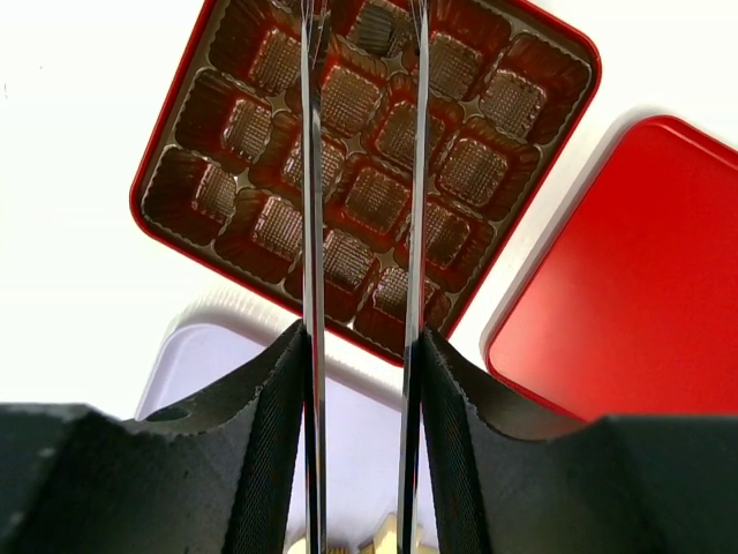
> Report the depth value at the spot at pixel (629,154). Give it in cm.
Seen from the camera, the spot at pixel (629,154) lies at a depth of 26.1 cm.
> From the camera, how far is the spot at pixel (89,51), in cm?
The depth of the spot at pixel (89,51) is 27.2 cm.
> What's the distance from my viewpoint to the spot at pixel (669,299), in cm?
Measured from the camera, the spot at pixel (669,299) is 27.7 cm away.
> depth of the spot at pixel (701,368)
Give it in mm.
From where the picture was taken, the spot at pixel (701,368) is about 284 mm away.
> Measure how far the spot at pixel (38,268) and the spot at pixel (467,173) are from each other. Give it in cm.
The distance from the spot at pixel (38,268) to the spot at pixel (467,173) is 29.0 cm.
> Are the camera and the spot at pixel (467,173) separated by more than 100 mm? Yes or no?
yes
